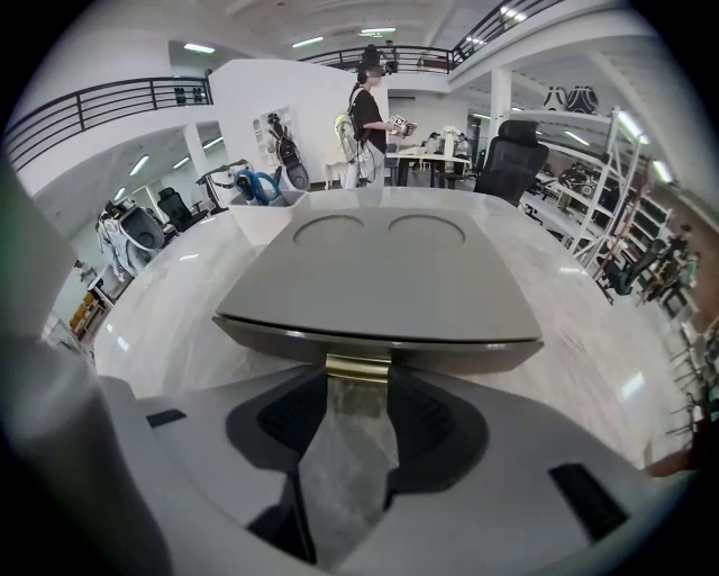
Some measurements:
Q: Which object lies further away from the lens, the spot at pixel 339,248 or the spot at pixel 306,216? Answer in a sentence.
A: The spot at pixel 306,216 sits farther back.
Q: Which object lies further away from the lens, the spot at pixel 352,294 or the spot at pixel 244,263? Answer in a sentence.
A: The spot at pixel 244,263 sits farther back.
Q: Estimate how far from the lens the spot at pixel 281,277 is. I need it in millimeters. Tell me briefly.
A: 122 millimeters from the camera.
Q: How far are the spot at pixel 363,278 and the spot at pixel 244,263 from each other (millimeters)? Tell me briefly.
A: Around 237 millimeters.
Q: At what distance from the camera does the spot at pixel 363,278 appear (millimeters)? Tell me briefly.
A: Roughly 114 millimeters.
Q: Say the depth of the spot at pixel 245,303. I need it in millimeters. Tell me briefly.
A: Estimated at 109 millimeters.
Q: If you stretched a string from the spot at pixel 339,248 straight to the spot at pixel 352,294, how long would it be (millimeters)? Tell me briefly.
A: Roughly 48 millimeters.
